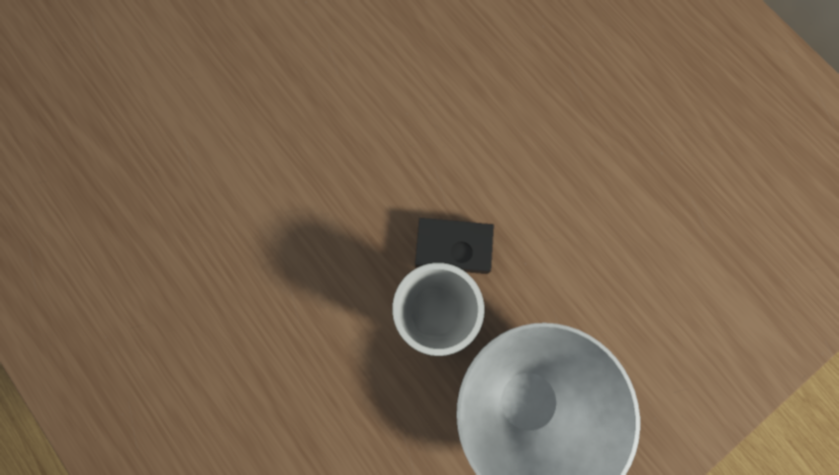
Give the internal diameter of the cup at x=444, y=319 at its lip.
0.059 m
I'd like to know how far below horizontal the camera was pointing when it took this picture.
80 degrees
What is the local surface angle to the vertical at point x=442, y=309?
90 degrees
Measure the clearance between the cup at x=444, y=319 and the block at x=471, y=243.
0.010 m
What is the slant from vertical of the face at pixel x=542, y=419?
89 degrees
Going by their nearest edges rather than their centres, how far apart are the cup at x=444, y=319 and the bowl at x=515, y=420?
0.014 m
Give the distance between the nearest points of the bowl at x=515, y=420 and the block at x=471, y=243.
0.063 m
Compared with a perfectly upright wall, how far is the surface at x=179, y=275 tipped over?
90 degrees
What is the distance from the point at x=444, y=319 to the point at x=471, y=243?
0.073 m
